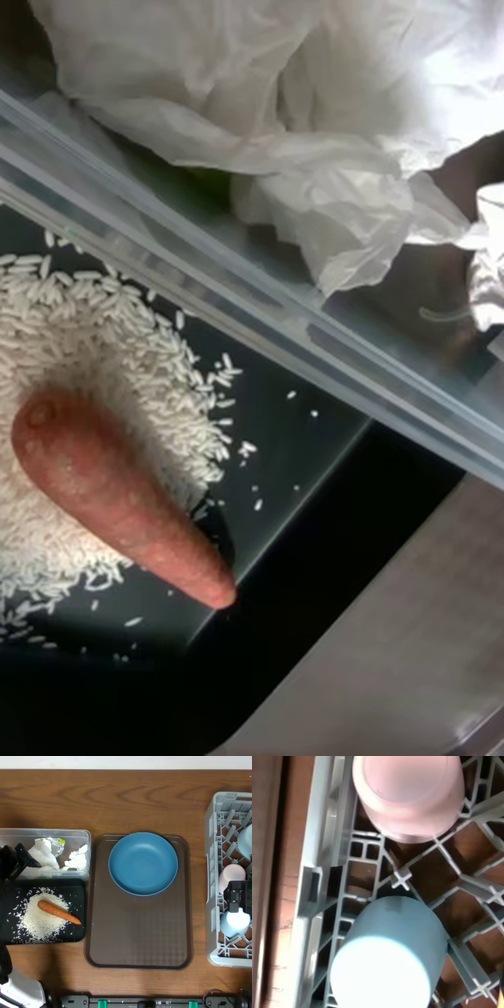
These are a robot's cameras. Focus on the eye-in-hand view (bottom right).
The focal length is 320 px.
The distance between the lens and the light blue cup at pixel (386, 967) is 18.4cm.
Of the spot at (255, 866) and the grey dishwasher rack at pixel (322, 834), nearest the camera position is the grey dishwasher rack at pixel (322, 834).
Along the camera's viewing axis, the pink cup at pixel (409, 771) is 17.0cm out.
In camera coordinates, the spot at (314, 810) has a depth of 18.0cm.
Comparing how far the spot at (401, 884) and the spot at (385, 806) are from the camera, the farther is the spot at (401, 884).
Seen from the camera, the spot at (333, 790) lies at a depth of 19.0cm.
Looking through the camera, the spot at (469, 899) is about 27.8cm away.
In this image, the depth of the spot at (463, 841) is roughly 27.4cm.
